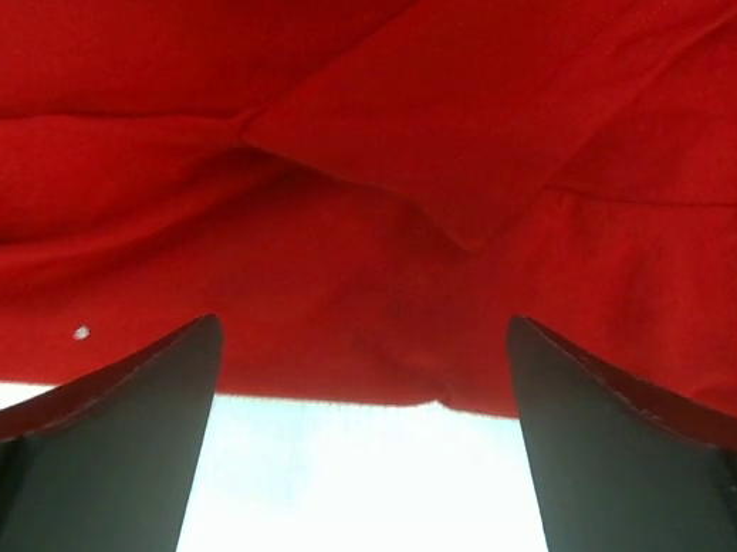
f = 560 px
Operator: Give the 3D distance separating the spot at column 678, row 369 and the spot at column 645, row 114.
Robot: 3.4 inches
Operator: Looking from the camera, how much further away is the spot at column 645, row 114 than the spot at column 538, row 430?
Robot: 1.8 inches
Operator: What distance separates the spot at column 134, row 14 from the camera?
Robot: 6.9 inches
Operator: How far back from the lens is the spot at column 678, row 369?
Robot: 7.4 inches
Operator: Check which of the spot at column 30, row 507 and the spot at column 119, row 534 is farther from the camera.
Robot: The spot at column 119, row 534
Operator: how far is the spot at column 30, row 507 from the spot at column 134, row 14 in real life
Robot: 6.3 inches
